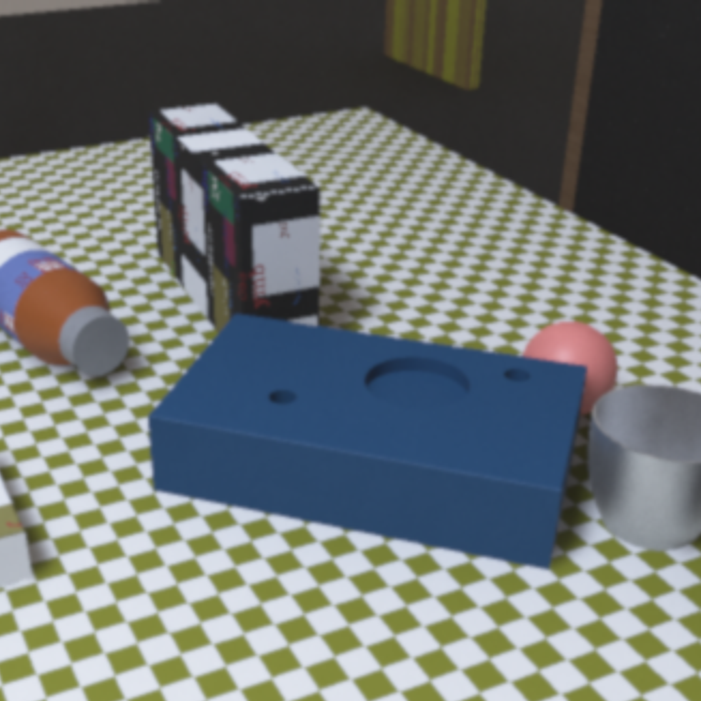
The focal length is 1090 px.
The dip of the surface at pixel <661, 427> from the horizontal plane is 83°.
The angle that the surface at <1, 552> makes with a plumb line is 0°.
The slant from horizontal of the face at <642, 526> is 72°.
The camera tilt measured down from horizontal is 28°.
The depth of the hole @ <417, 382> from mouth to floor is 0.7 centimeters.
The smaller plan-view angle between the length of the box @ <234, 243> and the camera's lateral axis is 65°.
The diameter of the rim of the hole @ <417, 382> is 4.4 centimeters.
